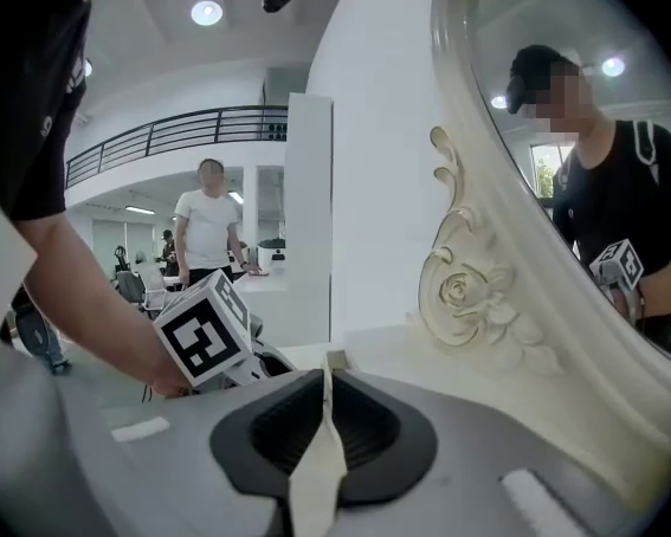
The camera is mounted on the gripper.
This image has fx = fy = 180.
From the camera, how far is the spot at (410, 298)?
13.9 inches.

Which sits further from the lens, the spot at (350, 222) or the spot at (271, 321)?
The spot at (271, 321).

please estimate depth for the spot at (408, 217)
14.0 inches.

